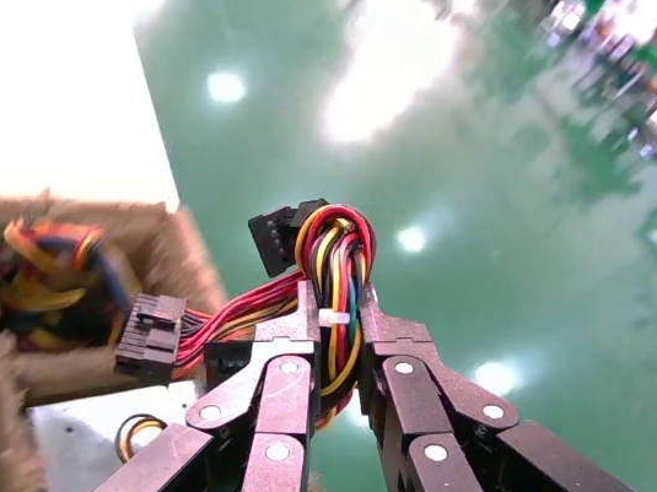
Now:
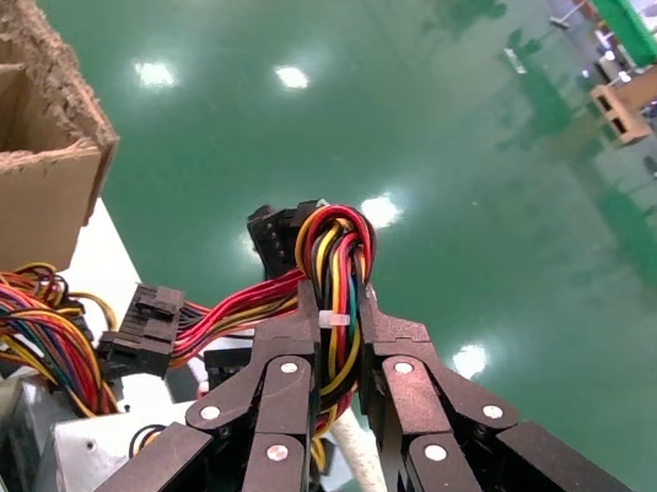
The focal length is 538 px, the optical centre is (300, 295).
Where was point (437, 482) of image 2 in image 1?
on the gripper
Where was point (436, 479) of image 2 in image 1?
on the gripper
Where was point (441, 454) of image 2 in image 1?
on the gripper
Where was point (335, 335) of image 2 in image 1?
moved
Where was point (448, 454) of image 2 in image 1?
on the gripper
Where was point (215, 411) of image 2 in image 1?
on the gripper
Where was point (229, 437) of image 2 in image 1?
on the gripper
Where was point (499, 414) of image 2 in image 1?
on the gripper
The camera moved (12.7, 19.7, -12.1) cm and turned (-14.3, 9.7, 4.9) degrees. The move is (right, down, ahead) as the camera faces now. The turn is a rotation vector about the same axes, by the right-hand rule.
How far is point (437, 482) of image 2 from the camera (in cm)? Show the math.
In image 1: it moves with the camera, so can't triangulate
Depth by eye ≈ 8.2 cm
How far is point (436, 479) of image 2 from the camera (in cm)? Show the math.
In image 1: it moves with the camera, so can't triangulate
Depth by eye ≈ 8.2 cm
